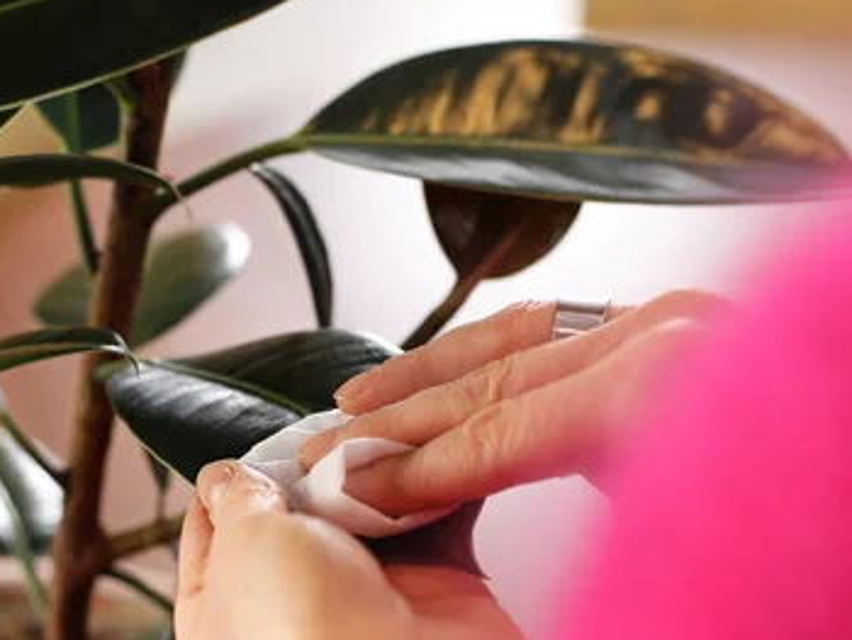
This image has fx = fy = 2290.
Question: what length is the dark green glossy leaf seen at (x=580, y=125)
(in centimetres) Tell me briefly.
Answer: 15.5 cm.

